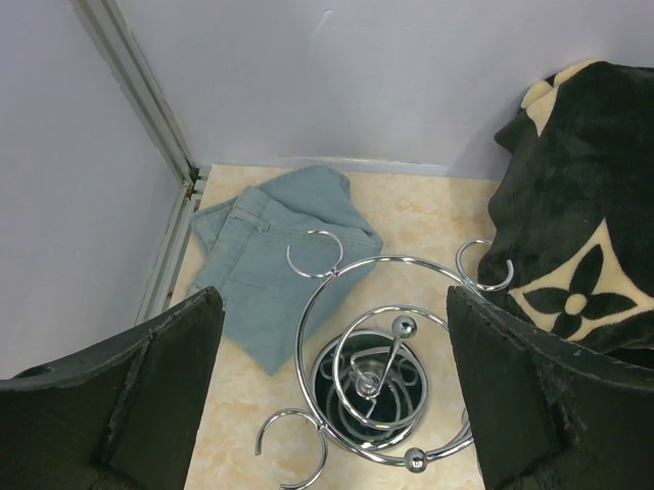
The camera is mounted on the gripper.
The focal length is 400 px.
The camera sees point [115, 101] at a depth of 510 mm.
Weighing point [283, 198] against point [509, 324] for camera distance, the nearer is point [509, 324].
The estimated depth of point [575, 204] from the camera is 426 mm.
The distance from the camera to point [250, 334] is 505 mm.
The camera sees point [424, 385] at a depth of 478 mm.
